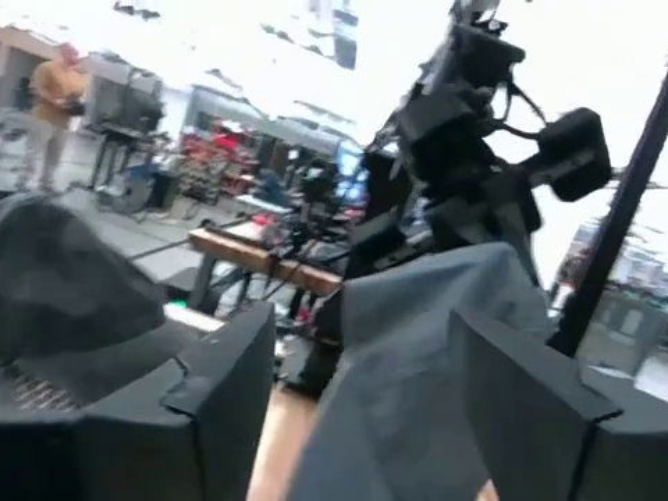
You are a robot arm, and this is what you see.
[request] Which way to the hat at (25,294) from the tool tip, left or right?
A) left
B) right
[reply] A
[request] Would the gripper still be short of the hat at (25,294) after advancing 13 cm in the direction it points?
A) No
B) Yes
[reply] B
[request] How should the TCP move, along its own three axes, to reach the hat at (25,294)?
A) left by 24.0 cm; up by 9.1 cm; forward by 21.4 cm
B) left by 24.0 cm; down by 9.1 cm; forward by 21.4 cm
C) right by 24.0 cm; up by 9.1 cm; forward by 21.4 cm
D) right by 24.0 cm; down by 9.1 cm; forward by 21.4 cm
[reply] B
